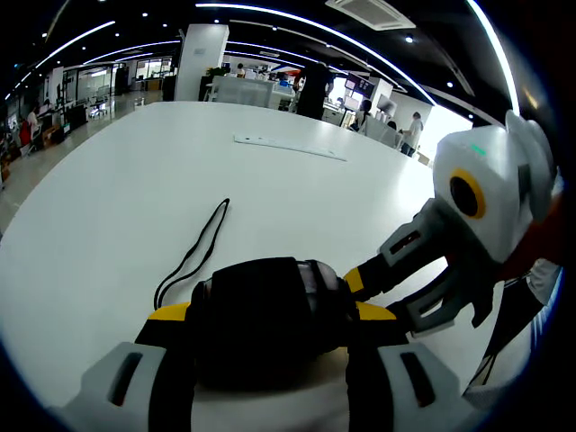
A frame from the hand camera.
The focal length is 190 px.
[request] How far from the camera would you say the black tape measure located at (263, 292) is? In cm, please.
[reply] 6.7 centimetres
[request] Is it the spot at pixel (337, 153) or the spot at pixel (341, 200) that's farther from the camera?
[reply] the spot at pixel (337, 153)
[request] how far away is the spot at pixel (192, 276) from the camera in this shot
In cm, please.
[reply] 14.2 centimetres
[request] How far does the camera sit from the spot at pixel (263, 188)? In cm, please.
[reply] 26.8 centimetres
